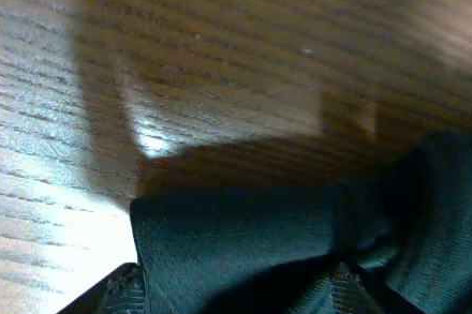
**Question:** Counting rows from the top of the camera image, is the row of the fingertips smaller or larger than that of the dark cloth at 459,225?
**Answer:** The row number is larger for the fingertips.

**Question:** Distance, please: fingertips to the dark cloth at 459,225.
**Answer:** Close to 5.8 cm.

